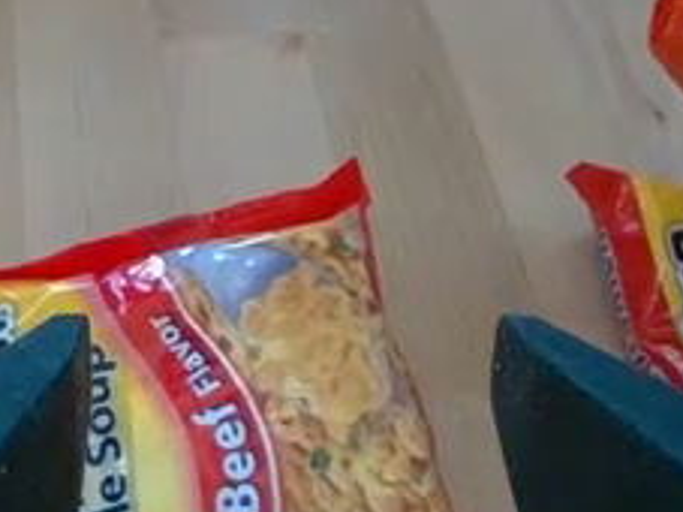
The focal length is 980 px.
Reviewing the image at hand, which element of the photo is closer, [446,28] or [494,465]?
[494,465]

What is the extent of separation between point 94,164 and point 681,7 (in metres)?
0.164

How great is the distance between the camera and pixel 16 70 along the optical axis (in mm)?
293

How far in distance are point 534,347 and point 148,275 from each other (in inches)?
5.91

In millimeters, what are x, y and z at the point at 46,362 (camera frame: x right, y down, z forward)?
(-28, 10, 89)

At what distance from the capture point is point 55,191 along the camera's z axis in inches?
10.84

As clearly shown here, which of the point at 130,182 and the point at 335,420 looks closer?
the point at 335,420

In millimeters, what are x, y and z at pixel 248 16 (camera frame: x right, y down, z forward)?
(-32, -81, 324)

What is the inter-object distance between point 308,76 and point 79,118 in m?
0.076

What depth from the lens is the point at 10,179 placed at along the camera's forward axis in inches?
10.78

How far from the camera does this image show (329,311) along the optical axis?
23.3 cm

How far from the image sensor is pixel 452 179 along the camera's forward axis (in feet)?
1.005

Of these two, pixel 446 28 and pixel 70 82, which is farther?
pixel 446 28

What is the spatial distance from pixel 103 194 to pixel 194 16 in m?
0.077

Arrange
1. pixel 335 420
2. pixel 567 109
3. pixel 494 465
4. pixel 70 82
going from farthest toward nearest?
pixel 567 109, pixel 70 82, pixel 494 465, pixel 335 420

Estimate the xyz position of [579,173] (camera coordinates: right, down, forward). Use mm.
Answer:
(66, -24, 290)

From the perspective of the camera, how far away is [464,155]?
312mm

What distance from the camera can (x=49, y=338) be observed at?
9.6 centimetres

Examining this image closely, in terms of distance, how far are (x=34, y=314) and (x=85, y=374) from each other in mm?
137

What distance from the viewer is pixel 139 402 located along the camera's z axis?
21.9cm

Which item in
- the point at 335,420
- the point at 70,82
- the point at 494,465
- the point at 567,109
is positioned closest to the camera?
the point at 335,420

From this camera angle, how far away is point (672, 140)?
1.092 ft

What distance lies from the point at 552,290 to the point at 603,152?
57 mm
